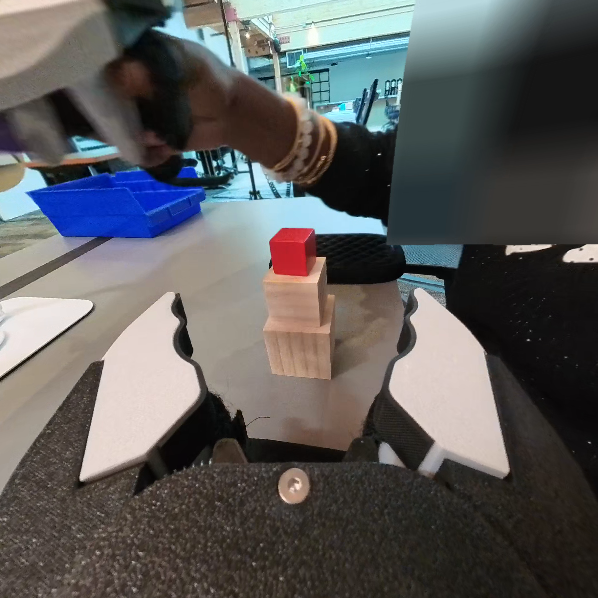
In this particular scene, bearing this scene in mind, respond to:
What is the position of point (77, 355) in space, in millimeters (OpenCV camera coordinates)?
(-228, 58, 269)

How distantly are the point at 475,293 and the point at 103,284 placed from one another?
18.98 inches

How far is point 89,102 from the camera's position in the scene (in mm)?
103

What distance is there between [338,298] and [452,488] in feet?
0.860

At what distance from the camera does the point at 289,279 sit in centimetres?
17.9

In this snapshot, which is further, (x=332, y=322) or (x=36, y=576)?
(x=332, y=322)

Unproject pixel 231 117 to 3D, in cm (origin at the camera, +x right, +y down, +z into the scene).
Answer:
(-5.0, -13.6, 20.0)

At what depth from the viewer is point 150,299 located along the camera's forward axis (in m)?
0.348

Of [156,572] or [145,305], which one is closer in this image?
[156,572]

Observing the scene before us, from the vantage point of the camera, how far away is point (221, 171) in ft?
14.710

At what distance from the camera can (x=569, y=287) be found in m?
0.183

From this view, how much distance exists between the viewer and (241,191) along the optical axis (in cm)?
385.6

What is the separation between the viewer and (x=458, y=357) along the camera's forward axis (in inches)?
3.26

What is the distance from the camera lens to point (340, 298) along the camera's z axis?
31.2 cm

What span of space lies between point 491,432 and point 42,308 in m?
0.479

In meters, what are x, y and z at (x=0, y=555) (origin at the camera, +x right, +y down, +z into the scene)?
(-0.051, 0.044, 0.044)

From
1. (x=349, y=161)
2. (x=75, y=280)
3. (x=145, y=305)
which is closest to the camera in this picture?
(x=349, y=161)

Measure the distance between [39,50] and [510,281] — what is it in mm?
296

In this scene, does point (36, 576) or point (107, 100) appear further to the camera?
point (107, 100)

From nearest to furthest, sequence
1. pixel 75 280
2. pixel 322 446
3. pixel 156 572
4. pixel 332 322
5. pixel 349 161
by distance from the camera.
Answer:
pixel 156 572
pixel 322 446
pixel 332 322
pixel 349 161
pixel 75 280

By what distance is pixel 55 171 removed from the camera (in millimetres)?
2108

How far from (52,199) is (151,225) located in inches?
8.88

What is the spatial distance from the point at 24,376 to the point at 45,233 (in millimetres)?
4053
